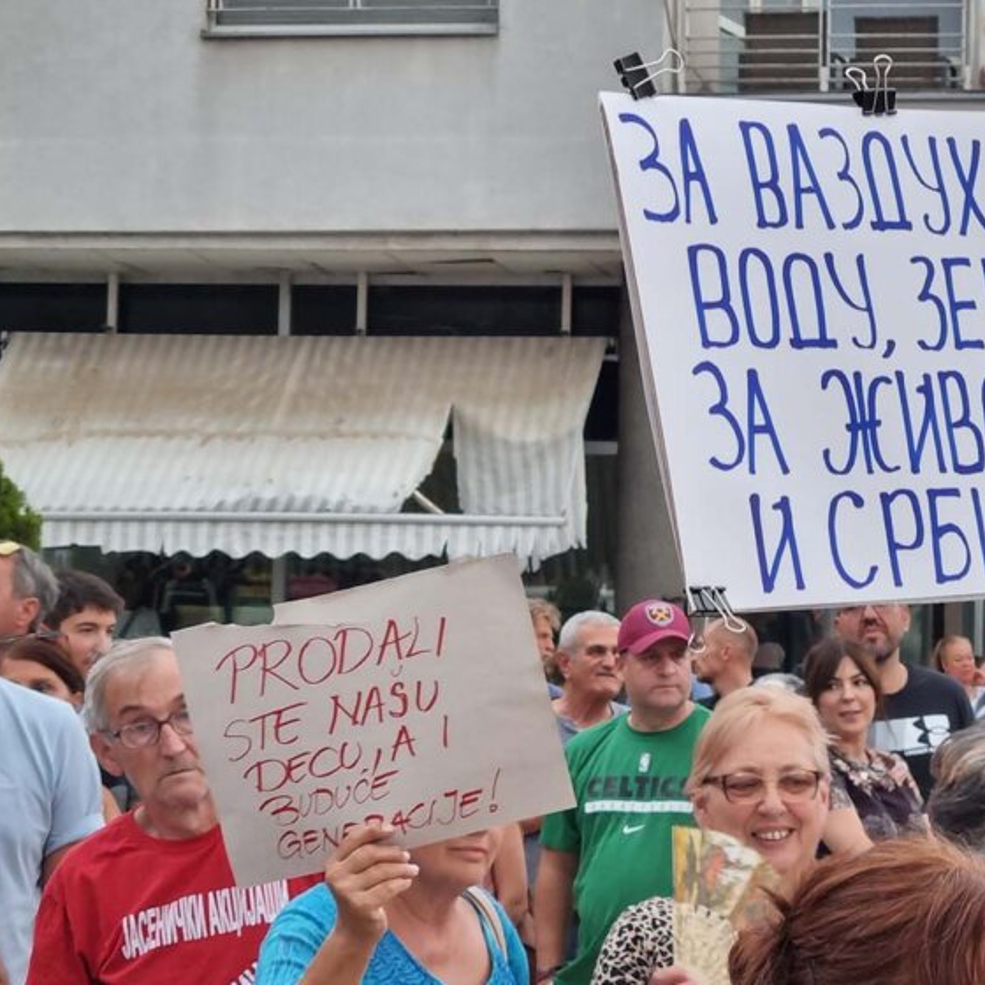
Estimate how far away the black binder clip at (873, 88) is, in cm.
437.5
